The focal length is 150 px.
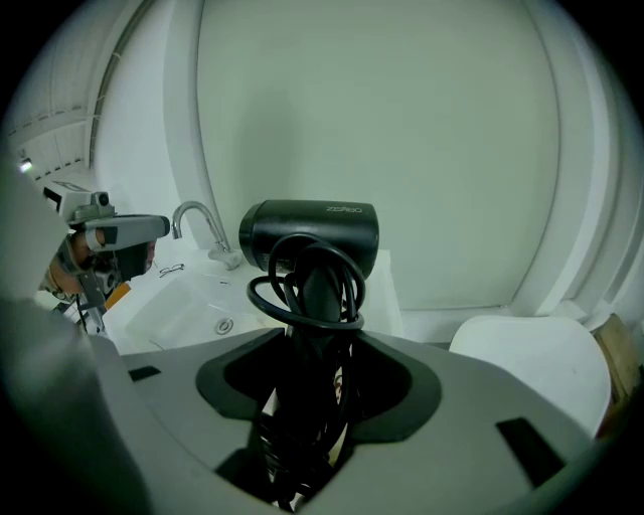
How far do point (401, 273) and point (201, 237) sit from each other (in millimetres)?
893

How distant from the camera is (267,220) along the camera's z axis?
124 mm

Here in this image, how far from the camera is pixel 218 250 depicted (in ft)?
1.36

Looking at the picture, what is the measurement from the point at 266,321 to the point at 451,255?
0.71 m

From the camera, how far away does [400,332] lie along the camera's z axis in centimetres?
23.2

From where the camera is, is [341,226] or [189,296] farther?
[189,296]

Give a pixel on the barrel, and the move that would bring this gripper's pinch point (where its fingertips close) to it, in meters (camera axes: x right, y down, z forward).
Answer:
[312, 232], offset (0.000, -0.071, 0.012)

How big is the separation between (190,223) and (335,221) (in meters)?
0.72

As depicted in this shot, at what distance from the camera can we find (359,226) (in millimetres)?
119

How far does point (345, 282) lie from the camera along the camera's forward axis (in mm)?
111

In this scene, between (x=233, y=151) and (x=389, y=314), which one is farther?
(x=233, y=151)

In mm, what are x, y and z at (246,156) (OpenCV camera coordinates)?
(-286, -375, 478)

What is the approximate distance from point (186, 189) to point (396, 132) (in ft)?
2.66

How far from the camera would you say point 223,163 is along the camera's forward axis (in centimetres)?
50.9

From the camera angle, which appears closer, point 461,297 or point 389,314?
point 389,314

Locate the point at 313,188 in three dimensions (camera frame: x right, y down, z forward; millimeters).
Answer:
(-28, -229, 492)

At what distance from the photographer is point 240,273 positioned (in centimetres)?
48.1

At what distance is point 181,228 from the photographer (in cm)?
55.8
